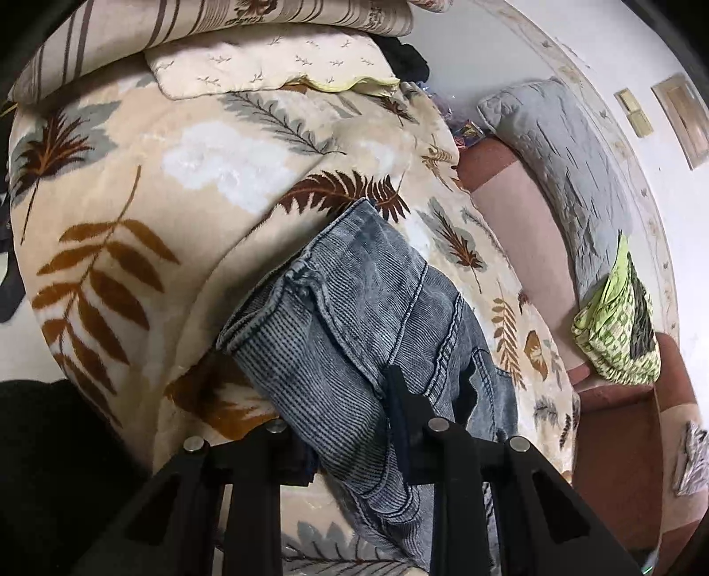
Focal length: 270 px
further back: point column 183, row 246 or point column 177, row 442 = point column 183, row 246
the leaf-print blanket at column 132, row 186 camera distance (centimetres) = 10.8
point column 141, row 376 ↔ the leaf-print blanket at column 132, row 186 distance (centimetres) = 10.7
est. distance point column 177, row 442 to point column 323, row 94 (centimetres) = 40.7
